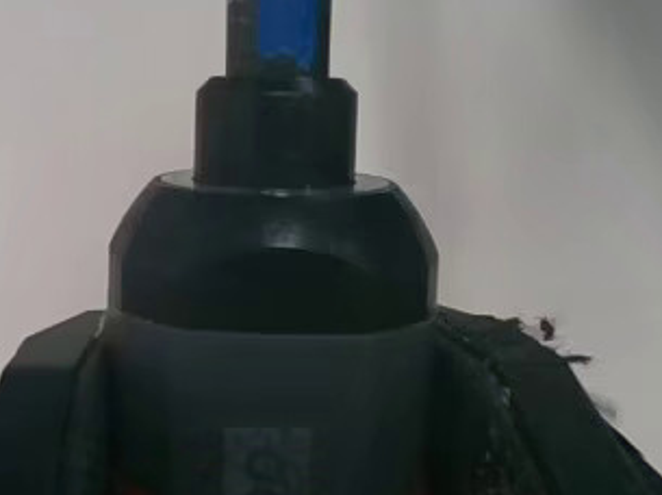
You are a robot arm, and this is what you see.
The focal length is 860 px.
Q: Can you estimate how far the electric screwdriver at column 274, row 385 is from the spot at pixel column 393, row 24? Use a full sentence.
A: Between the spot at pixel column 393, row 24 and the electric screwdriver at column 274, row 385, the distance is 25.8 centimetres.
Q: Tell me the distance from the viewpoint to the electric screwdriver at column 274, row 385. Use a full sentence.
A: Measured from the camera, the electric screwdriver at column 274, row 385 is 7.6 centimetres away.
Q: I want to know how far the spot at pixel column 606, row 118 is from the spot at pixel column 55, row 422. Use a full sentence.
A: A straight line from the spot at pixel column 606, row 118 to the spot at pixel column 55, row 422 would be 24.5 centimetres long.
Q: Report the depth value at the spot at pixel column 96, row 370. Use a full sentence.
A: From the viewpoint of this photo, the spot at pixel column 96, row 370 is 8.2 centimetres away.
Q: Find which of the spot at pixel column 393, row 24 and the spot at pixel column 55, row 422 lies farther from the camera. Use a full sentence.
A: Of the pair the spot at pixel column 393, row 24 and the spot at pixel column 55, row 422, the one farther out is the spot at pixel column 393, row 24.
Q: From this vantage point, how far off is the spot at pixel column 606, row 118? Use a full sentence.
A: Along the camera's viewing axis, the spot at pixel column 606, row 118 is 28.3 centimetres out.
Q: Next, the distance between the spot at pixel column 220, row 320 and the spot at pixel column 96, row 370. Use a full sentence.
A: From the spot at pixel column 220, row 320 to the spot at pixel column 96, row 370 it is 1.5 centimetres.
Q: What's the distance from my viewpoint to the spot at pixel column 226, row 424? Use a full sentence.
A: The spot at pixel column 226, row 424 appears at a camera distance of 7.7 centimetres.
